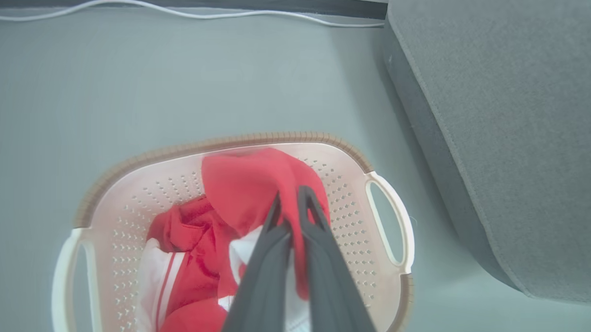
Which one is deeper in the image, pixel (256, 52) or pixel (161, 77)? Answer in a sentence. Pixel (256, 52) is the more distant one.
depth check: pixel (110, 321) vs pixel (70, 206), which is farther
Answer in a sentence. Pixel (70, 206) sits farther back.
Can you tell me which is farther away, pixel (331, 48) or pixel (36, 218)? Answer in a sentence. It would be pixel (331, 48).
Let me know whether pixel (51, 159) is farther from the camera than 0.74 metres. No.
